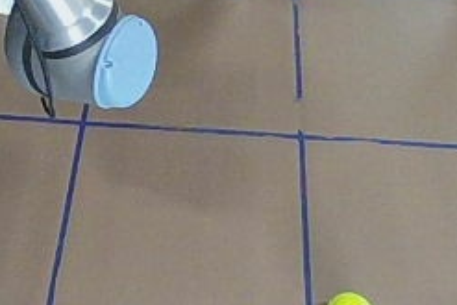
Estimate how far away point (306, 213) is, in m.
1.146
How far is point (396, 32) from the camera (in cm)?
139.0
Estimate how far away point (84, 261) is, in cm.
109.2
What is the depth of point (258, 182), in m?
1.179
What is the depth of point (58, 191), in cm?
116.6
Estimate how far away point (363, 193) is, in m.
1.169
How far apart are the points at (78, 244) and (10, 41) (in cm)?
36.1
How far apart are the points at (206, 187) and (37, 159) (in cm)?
30.0
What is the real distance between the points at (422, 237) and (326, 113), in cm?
28.6
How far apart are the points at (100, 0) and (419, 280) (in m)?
0.662
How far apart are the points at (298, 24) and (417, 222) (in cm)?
48.2
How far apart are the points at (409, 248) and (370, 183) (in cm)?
13.1
